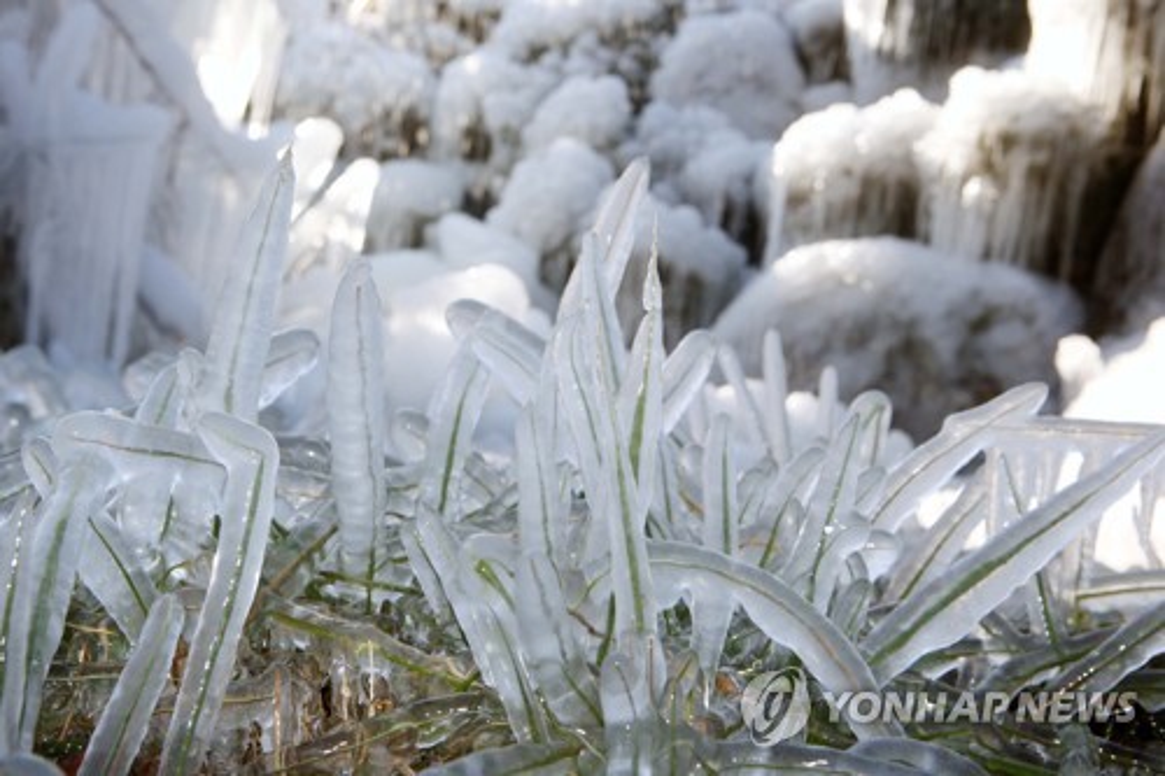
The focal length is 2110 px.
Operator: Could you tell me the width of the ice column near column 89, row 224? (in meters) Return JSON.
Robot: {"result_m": 0.11}
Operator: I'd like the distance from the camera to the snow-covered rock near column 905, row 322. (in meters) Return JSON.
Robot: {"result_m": 3.04}
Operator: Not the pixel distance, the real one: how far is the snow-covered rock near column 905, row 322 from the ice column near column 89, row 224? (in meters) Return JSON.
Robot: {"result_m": 1.45}
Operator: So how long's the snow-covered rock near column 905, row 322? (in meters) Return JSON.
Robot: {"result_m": 0.49}
